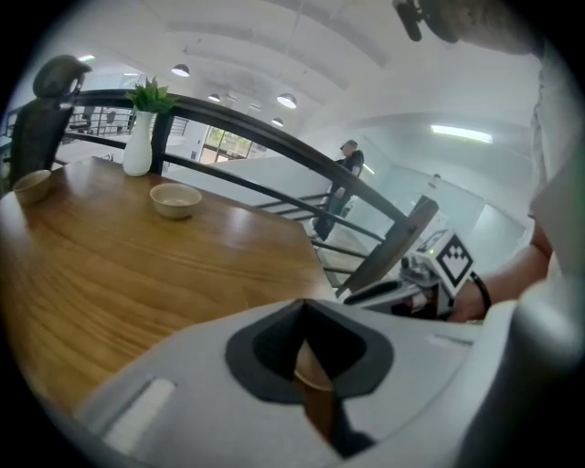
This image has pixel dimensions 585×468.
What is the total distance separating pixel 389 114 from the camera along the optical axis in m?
1.345

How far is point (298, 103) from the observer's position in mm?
4421

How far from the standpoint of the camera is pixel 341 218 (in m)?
0.757

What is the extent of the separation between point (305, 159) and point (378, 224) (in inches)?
140.52

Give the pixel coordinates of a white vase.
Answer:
(139, 147)

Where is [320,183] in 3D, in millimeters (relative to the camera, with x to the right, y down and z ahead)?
(321, -778, 2181)

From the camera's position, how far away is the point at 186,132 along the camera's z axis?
4995 mm

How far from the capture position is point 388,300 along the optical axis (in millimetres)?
147

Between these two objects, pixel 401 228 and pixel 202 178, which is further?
pixel 202 178

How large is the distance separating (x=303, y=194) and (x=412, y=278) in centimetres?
214.5

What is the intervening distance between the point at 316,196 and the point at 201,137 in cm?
764.7

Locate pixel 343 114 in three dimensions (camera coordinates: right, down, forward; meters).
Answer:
(0.974, -2.673, 2.550)

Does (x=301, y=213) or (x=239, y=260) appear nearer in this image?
(x=239, y=260)

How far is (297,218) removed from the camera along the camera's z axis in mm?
2369

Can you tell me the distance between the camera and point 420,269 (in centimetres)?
15.8

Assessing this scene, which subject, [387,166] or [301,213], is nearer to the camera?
[301,213]

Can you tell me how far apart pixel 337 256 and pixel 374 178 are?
106.09 inches

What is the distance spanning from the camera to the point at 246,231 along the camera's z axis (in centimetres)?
35.3
